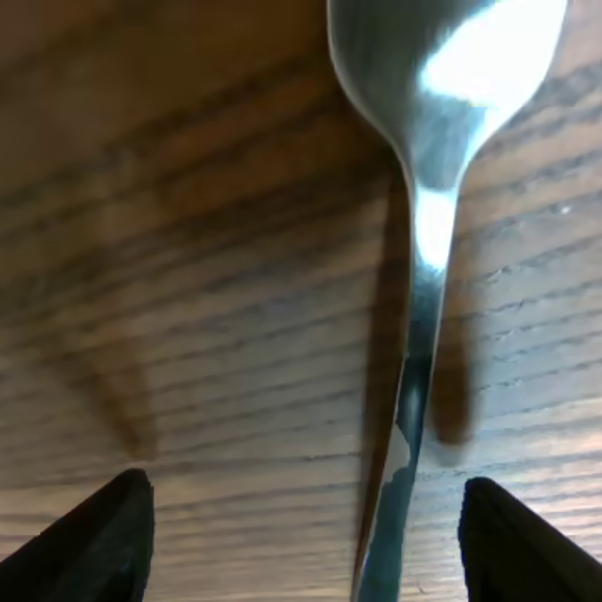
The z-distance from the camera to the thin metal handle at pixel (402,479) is 0.102 metres.
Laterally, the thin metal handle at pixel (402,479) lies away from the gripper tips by 0.018 metres right.
